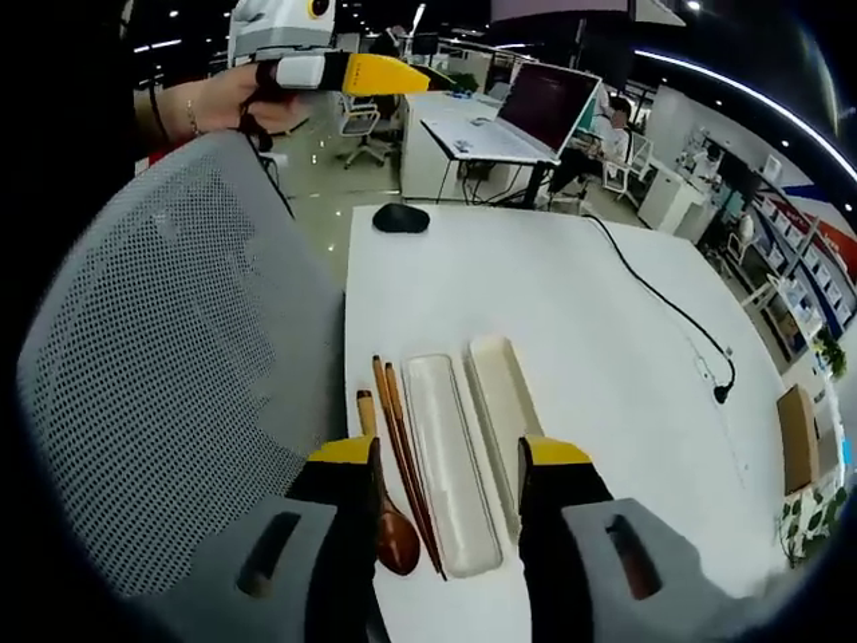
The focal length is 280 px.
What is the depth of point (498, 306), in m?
0.392
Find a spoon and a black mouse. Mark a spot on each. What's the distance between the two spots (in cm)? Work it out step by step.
Spoon: pixel (406, 545), depth ≈ 18.1 cm
Black mouse: pixel (397, 217), depth ≈ 46.4 cm
Offset in the image plane ≈ 36.7 cm
Depth offset = 46.4 - 18.1 = 28.3 cm
Distance = sqrt(offset in the image plane^2 + depth offset^2) = sqrt(36.7^2 + 28.3^2) = 46.3 cm
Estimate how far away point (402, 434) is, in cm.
25.8
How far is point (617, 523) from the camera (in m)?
0.047
